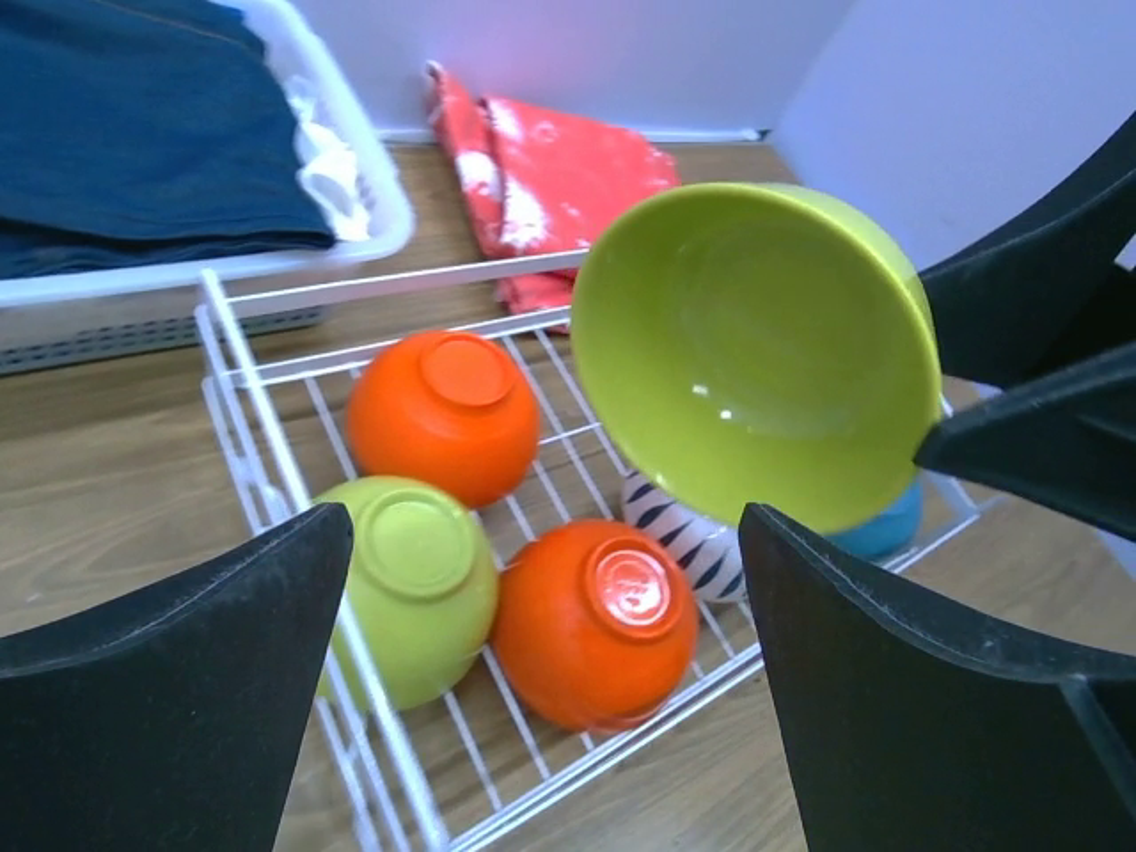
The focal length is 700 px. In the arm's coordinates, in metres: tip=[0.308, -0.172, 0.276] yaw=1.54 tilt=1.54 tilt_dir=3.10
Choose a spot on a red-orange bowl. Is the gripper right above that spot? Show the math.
Red-orange bowl: at (591, 622)
Where the gripper would land: (368, 771)
Error right in the picture ≈ 0.078 m
Error up in the picture ≈ 0.051 m
Picture right, in the arm's axes = (cos(yaw), sin(yaw)) = (cos(1.54), sin(1.54)) = (0.031, 1.000)
Picture up, in the arm's axes = (-sin(yaw), cos(yaw)) = (-1.000, 0.031)
Move = error right × picture right + error up × picture up = 0.078 × (0.031, 1.000) + 0.051 × (-1.000, 0.031) = (-0.049, 0.080) m
New position = tip + move = (0.308, -0.172) + (-0.049, 0.080) = (0.259, -0.092) m
Distance to move = √((-0.049)² + 0.080²) = 0.094 m
Lined up (within 0.02 m)? 0.094 ≥ 0.02, so no
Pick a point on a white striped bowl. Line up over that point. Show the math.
White striped bowl: at (684, 542)
Where the gripper would land: (368, 771)
Error right in the picture ≈ 0.142 m
Error up in the picture ≈ 0.114 m
Picture right, in the arm's axes = (cos(yaw), sin(yaw)) = (cos(1.54), sin(1.54)) = (0.031, 1.000)
Picture up, in the arm's axes = (-sin(yaw), cos(yaw)) = (-1.000, 0.031)
Move = error right × picture right + error up × picture up = 0.142 × (0.031, 1.000) + 0.114 × (-1.000, 0.031) = (-0.110, 0.146) m
New position = tip + move = (0.308, -0.172) + (-0.110, 0.146) = (0.198, -0.026) m
Distance to move = √((-0.110)² + 0.146²) = 0.183 m
Lined up already (within 0.02 m)? 0.183 ≥ 0.02, so no
